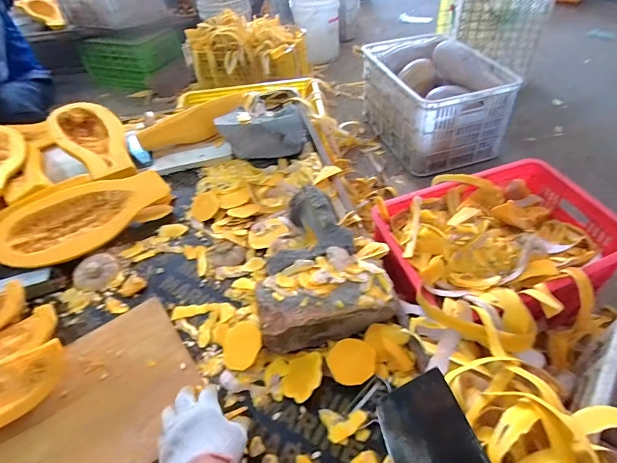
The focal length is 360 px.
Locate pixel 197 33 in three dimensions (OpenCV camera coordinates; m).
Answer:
(-0.524, -0.951, 1.766)

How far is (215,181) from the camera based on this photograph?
99.4 centimetres

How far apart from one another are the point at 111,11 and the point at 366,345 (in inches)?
91.17

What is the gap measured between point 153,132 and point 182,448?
872 mm

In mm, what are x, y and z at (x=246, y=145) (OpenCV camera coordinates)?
(-167, -238, 1002)

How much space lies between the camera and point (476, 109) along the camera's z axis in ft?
4.211

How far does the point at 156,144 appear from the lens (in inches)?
42.47

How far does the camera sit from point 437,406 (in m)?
0.332

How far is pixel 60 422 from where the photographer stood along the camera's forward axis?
0.582m

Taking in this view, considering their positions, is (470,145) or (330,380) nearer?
(330,380)

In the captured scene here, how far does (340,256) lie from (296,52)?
155.1 centimetres

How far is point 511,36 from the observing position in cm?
162.2

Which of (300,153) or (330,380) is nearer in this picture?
(330,380)

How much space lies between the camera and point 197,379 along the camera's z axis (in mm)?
603

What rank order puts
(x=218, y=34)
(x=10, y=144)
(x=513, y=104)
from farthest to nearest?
(x=218, y=34) → (x=513, y=104) → (x=10, y=144)

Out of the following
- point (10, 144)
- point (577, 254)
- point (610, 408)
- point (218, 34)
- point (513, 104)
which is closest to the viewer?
point (610, 408)

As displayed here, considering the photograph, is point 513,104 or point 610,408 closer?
point 610,408

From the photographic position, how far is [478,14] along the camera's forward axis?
163.4cm

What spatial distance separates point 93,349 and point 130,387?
11.7 centimetres

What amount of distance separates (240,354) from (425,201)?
1.810 feet

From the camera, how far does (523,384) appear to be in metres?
0.554

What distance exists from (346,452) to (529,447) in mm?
254

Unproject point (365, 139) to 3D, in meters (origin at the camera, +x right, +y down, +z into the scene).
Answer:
(0.265, -0.421, 1.610)
